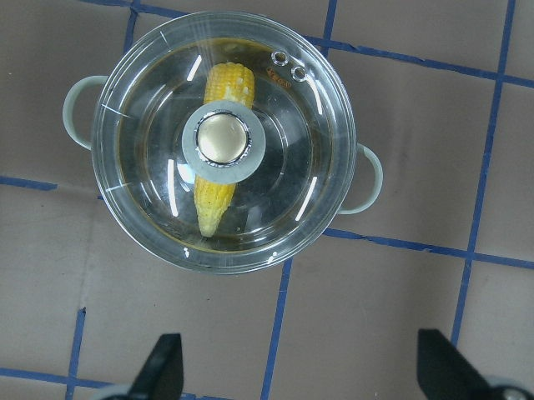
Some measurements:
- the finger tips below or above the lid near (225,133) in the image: below
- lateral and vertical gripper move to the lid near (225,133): left 4.5 cm / up 9.3 cm
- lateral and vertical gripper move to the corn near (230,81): left 5.1 cm / up 15.1 cm
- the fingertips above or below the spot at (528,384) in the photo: above
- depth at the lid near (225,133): 29.5 cm
